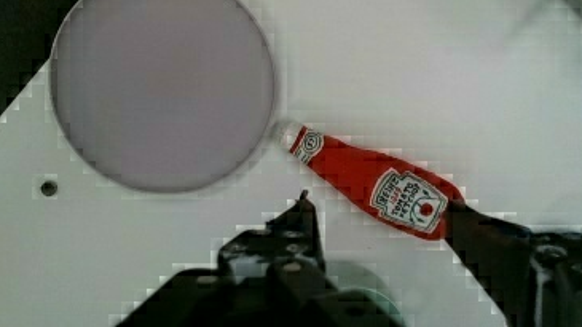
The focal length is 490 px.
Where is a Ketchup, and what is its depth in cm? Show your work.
Pixel: (396, 192)
Edges: (354, 202), (375, 152)
Size in the image = √((375 - 354)² + (202 - 152)²) = 54 px
True size ≈ 5.9 cm
Distance = focal length × true size / size in the image = 490 × 5.9 / 54 = 53.5 cm
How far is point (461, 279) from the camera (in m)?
0.568
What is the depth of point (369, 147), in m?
0.566
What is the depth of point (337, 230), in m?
0.566
